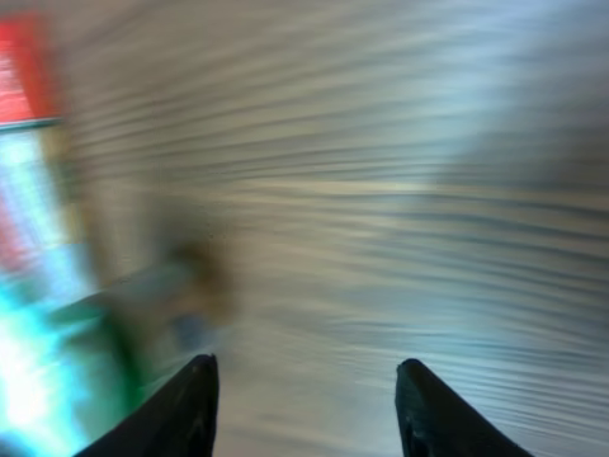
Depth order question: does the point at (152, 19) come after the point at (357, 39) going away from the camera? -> yes
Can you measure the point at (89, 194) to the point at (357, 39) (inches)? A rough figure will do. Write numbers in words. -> nine inches
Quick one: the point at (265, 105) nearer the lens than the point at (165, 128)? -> yes
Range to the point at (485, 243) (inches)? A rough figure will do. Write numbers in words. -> seven inches
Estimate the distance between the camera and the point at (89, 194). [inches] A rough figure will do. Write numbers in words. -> eleven inches
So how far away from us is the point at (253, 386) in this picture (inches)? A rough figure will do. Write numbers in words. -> eleven inches
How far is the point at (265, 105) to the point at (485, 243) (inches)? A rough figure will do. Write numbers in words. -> five inches
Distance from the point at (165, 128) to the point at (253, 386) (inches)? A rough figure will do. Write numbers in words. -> seven inches
